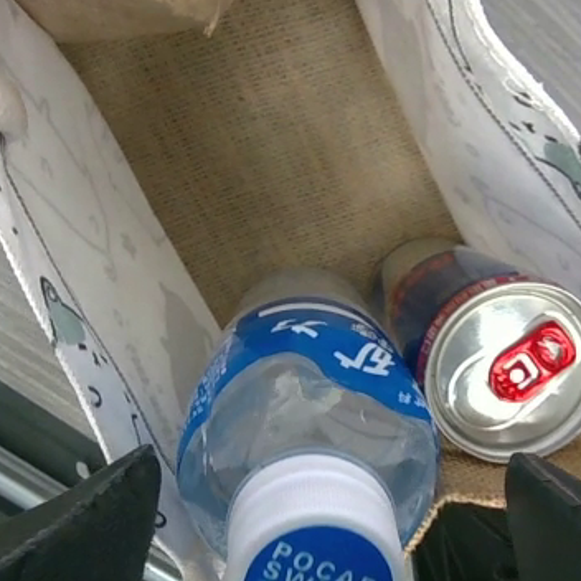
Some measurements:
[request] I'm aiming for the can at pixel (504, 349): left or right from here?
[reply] Right.
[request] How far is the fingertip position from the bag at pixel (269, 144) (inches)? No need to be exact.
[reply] 7 inches.
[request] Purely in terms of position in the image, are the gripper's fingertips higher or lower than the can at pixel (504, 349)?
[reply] In the image, the gripper's fingertips appear lower than the can at pixel (504, 349).
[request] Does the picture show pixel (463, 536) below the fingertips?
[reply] Yes.
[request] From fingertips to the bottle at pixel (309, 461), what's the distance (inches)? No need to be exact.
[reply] 1 inch.
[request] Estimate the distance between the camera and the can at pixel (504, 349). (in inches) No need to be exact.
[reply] 7 inches.
